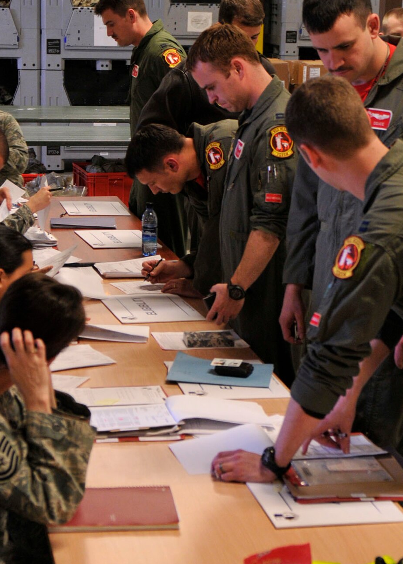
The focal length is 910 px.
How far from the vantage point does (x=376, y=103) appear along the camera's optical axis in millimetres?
2441

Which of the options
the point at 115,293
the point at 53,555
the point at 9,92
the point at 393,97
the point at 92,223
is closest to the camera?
the point at 53,555

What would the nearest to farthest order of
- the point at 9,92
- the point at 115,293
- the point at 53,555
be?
the point at 53,555 < the point at 115,293 < the point at 9,92

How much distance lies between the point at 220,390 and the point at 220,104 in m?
1.04

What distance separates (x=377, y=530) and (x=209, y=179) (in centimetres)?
164

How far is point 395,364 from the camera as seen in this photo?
241 centimetres

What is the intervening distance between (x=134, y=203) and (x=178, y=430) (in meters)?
2.52

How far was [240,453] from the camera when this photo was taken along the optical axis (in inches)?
71.4

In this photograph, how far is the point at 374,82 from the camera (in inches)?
96.4

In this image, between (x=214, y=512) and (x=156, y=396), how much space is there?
55 centimetres

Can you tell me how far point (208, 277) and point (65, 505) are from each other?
1.64m

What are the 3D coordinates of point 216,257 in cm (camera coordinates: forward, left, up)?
(313, -5, 9)

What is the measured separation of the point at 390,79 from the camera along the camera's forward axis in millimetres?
2420

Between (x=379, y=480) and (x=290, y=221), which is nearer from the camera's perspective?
(x=379, y=480)

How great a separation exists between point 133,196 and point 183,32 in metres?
3.22

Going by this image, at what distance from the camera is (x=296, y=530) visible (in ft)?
5.29

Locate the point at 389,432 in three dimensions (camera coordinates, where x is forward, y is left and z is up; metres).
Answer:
(2.45, -0.51, -0.41)

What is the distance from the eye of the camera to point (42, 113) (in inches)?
231

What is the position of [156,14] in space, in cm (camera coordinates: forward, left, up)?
(685, 34, 202)

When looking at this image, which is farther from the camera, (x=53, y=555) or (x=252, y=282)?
(x=252, y=282)

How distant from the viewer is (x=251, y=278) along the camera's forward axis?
2695 millimetres

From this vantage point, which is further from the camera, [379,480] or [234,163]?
[234,163]

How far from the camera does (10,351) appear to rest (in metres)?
1.61
